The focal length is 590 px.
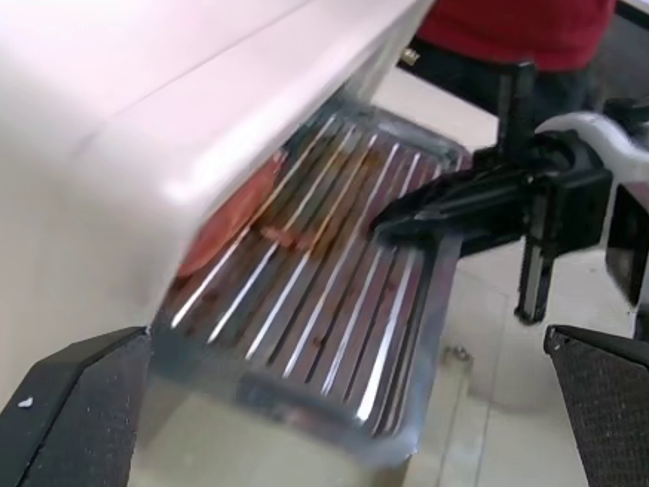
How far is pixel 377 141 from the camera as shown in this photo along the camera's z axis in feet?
1.114

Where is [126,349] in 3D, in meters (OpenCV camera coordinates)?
(-0.031, 0.016, 0.089)

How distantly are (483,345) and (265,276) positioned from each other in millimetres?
186

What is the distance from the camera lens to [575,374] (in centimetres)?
9.5

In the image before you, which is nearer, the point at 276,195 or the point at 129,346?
the point at 129,346

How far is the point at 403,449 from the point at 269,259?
3.81 inches

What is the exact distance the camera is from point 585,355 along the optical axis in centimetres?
9.2

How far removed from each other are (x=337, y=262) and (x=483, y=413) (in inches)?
5.43

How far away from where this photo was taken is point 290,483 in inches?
9.88

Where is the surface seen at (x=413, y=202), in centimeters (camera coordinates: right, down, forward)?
(4.0, -1.8, 27.4)

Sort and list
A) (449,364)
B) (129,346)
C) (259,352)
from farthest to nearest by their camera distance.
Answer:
(449,364), (259,352), (129,346)

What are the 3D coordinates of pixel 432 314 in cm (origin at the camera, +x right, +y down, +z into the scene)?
(4.3, 2.8, 23.4)

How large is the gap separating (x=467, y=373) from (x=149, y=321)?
0.262m

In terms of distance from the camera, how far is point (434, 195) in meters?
0.275

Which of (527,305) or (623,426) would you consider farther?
(527,305)

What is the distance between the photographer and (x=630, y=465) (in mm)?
78

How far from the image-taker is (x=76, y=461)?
0.067 meters

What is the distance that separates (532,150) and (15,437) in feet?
0.849

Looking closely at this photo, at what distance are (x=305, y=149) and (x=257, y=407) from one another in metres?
0.161

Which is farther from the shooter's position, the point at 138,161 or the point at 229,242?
the point at 229,242

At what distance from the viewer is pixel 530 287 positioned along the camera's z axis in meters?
0.277

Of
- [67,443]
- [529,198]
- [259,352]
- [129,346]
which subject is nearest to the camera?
[67,443]

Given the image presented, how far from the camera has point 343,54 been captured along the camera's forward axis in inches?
7.05
